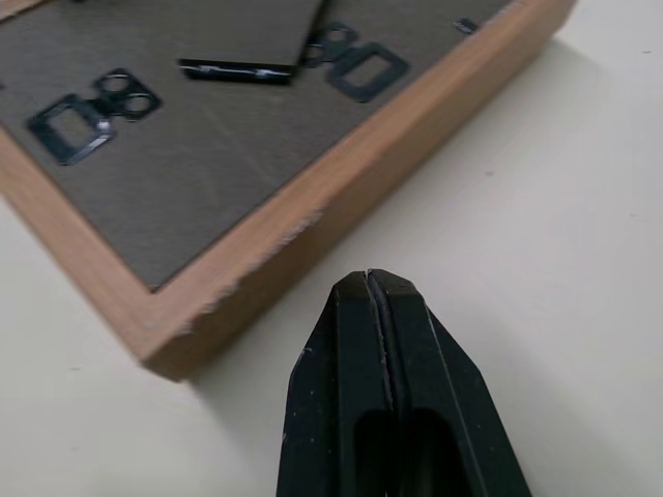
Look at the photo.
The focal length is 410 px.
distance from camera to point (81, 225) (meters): 0.090
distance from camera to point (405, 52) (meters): 0.115
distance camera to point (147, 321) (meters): 0.080
